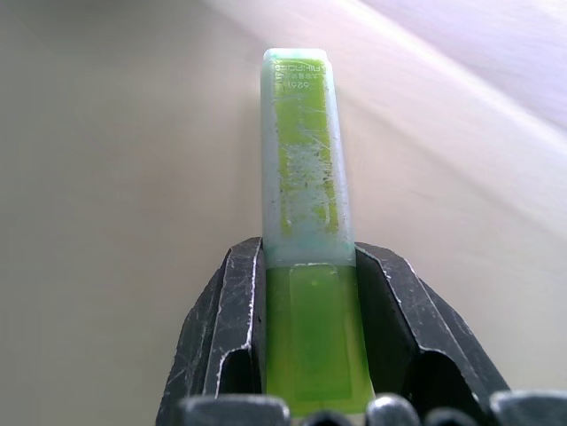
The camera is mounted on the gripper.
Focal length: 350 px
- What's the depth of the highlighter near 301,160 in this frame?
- That's 0.097 m.
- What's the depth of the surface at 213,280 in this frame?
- That's 0.076 m.
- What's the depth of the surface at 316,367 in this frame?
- That's 0.078 m.
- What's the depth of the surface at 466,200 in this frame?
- That's 0.125 m.
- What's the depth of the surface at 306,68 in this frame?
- That's 0.111 m.
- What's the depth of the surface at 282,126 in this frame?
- That's 0.102 m.
